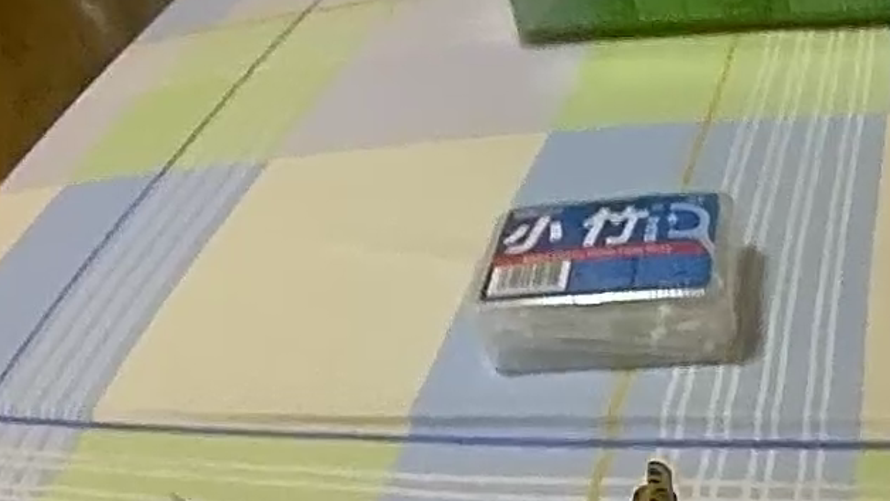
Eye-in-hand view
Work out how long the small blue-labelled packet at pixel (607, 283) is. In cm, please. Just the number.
8.2

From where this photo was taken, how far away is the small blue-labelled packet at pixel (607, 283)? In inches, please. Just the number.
12.8

